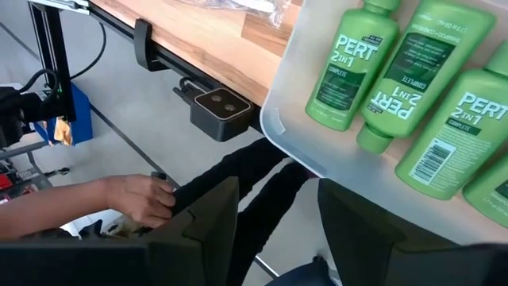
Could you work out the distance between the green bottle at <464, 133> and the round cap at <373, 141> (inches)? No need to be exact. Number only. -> 2
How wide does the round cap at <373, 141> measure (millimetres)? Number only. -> 15
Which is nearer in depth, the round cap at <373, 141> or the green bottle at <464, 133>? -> green bottle
